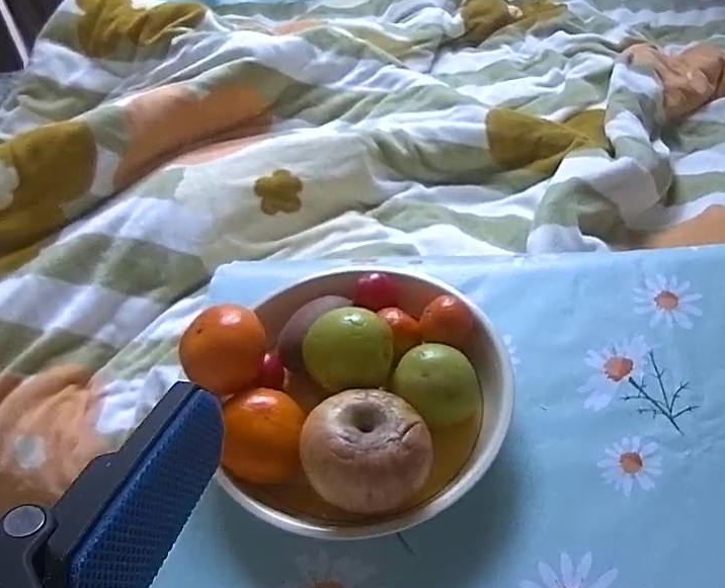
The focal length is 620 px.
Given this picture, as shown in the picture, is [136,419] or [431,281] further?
[136,419]

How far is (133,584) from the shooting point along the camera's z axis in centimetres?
8.8

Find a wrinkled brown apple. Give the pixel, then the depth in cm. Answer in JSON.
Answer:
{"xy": [367, 448], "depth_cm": 31.5}

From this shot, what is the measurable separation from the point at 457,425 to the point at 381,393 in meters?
0.060

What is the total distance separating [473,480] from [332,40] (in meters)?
0.863

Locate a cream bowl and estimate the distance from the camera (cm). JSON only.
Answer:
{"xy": [493, 423], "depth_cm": 35.9}

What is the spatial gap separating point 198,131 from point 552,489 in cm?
75.3

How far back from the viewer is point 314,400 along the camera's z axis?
1.348 feet

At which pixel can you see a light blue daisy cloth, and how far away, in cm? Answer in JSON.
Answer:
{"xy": [696, 504], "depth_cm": 32.3}

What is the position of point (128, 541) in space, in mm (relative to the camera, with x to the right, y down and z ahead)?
(-38, 39, 88)

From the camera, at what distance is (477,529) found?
1.132 ft

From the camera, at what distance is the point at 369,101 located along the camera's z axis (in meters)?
0.963

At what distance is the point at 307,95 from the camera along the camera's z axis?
0.979m

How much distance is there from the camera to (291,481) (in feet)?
1.179

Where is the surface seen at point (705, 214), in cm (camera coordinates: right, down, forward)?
(43.3, -9.5, 70.4)

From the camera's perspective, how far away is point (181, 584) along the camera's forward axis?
34.4 cm

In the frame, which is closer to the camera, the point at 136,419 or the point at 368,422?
the point at 368,422

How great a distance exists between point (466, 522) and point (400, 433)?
0.077 m

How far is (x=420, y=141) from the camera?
85.1 centimetres

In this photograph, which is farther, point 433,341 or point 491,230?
point 491,230
